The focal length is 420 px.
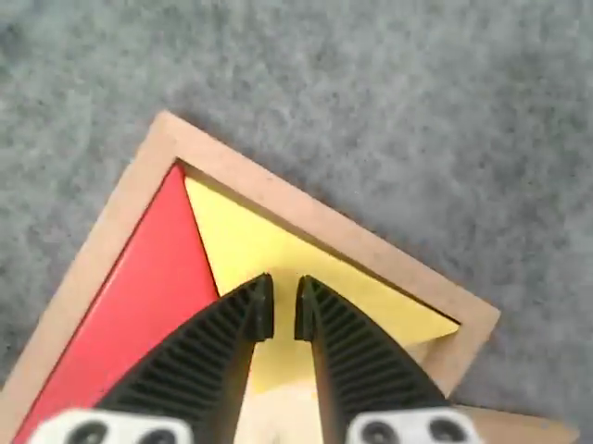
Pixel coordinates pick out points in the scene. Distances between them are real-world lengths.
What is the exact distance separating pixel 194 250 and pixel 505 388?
118 millimetres

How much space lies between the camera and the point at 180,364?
0.088 metres

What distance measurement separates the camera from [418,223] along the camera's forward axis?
13.6 cm

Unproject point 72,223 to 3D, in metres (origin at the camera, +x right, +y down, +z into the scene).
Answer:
(-0.069, 0.000, 0.124)

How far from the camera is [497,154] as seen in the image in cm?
13.6

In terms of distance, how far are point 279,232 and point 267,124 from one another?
3.3 centimetres

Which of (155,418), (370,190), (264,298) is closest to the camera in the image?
(155,418)

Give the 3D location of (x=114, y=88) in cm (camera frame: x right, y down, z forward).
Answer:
(-5.5, -3.8, 12.0)

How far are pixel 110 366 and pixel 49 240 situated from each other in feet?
0.136

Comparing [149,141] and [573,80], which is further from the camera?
[573,80]

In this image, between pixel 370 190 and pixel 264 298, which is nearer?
pixel 264 298

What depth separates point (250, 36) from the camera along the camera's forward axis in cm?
12.2

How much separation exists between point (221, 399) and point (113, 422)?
0.020 metres

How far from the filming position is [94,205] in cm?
12.4

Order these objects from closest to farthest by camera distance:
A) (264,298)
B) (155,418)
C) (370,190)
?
(155,418) → (264,298) → (370,190)

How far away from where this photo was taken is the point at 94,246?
11.9 cm

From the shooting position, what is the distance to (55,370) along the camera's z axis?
0.398ft

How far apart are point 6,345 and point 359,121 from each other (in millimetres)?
128

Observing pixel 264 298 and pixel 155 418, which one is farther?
pixel 264 298

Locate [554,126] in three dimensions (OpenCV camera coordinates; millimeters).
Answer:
(81, -31, 137)

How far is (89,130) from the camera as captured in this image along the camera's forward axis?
0.396 ft

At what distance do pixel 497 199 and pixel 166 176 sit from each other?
0.342 feet

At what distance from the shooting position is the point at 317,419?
140 millimetres
